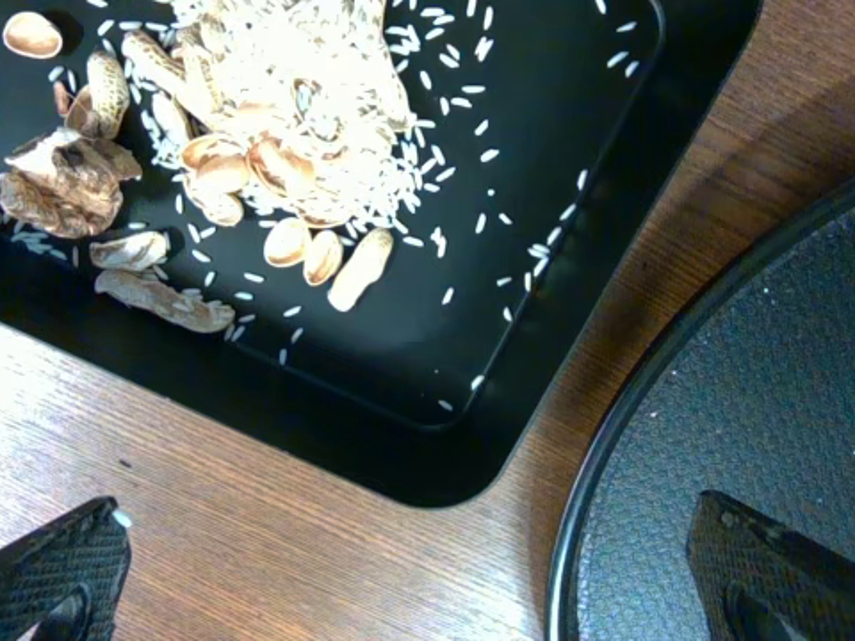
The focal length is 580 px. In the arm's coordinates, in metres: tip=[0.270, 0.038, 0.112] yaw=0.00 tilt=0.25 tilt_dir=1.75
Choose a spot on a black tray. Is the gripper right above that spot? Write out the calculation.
Black tray: at (346, 408)
Going straight down, the gripper lands at: (425, 346)
Error right in the image ≈ -0.029 m
Error up in the image ≈ -0.024 m
Image right, in the arm's axes = (cos(yaw), sin(yaw)) = (cos(0.00), sin(0.00)) = (1.000, 0.000)
Image up, in the arm's axes = (-sin(yaw), cos(yaw)) = (0.000, 1.000)
Move = error right · image right + error up · image up = -0.029 · (1.000, 0.000) + (-0.024) · (0.000, 1.000) = (-0.029, -0.024) m
New position = tip + move = (0.270, 0.038) + (-0.029, -0.024) = (0.241, 0.014) m
Distance to move = √((-0.029)² + (-0.024)²) = 0.038 m
Lined up (within 0.02 m)? 0.038 ≥ 0.02, so no
